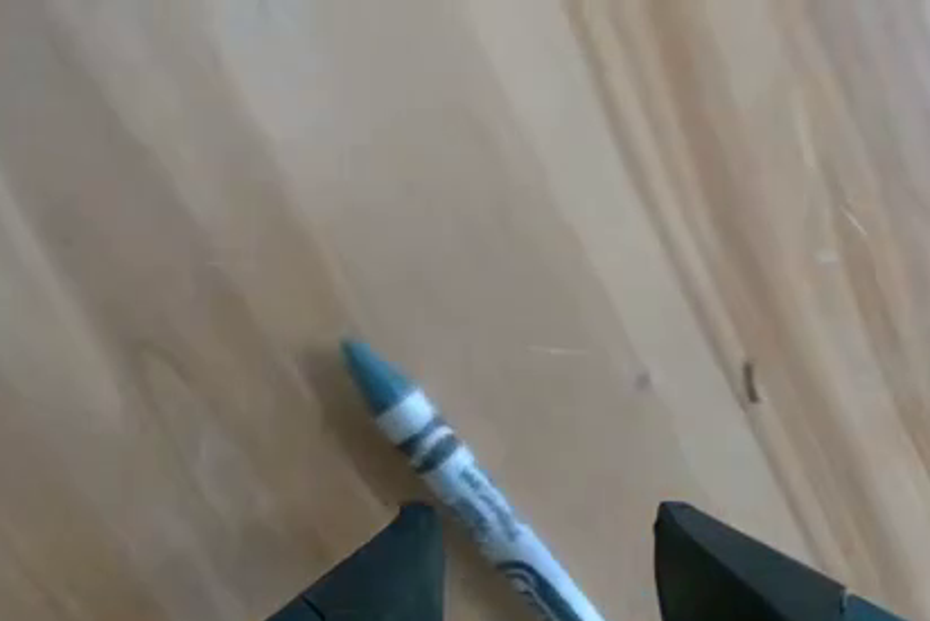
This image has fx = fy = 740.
Query: What forward advance puts the fingertips level with the grey-blue crayon at [509, 549]? Give it in cm.
Result: 1.0 cm
